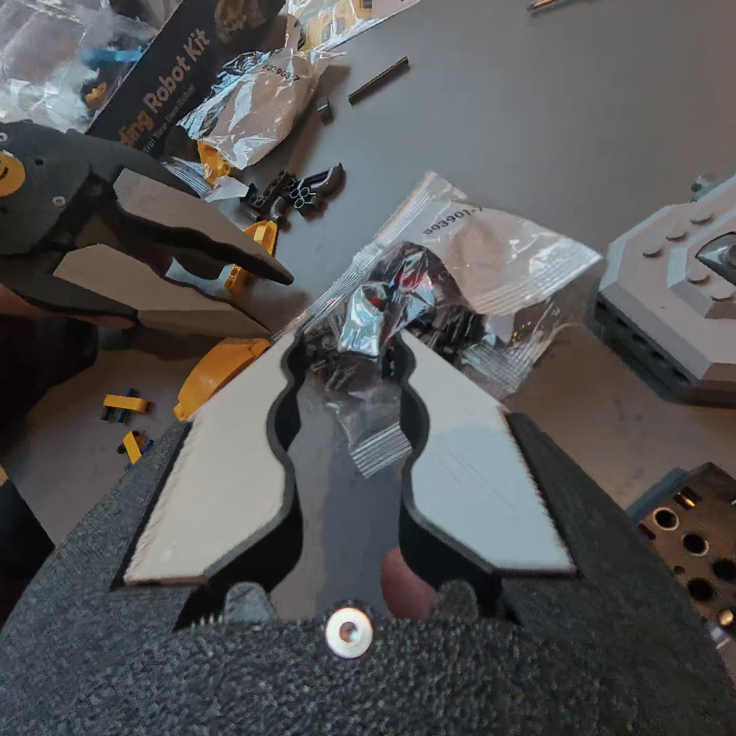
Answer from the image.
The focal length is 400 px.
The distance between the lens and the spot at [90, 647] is 0.05 meters.
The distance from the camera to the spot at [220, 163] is 0.30 meters.
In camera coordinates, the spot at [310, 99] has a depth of 0.30 meters.
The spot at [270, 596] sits 0.18 meters from the camera.
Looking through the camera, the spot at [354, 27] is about 0.30 meters away.
